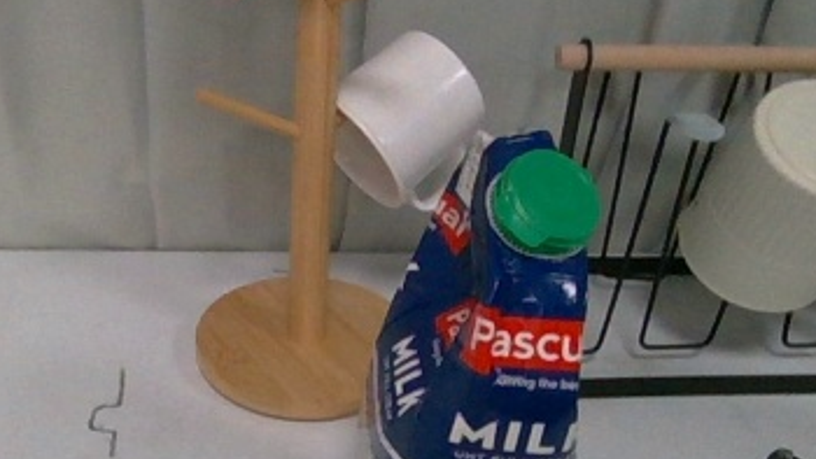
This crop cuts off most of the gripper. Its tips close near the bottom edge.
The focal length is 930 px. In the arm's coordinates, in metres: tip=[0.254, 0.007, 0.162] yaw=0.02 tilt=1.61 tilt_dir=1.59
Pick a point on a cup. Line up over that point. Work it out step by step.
Cup: at (413, 101)
Going straight down, the gripper lands: below the picture
Gap right in the picture ≈ 0.067 m
Gap up in the picture ≈ 0.367 m
Picture right, in the arm's axes = (cos(yaw), sin(yaw)) = (cos(0.02), sin(0.02)) = (1.000, 0.020)
Picture up, in the arm's axes = (-sin(yaw), cos(yaw)) = (-0.020, 1.000)
Move = gap right × picture right + gap up × picture up = 0.067 × (1.000, 0.020) + 0.367 × (-0.020, 1.000) = (0.060, 0.368) m
New position = tip + move = (0.254, 0.007) + (0.060, 0.368) = (0.314, 0.375) m
Distance to move = √(0.060² + 0.368²) = 0.373 m
Lined up before moving (within 0.02 m)? 0.373 ≥ 0.02, so no
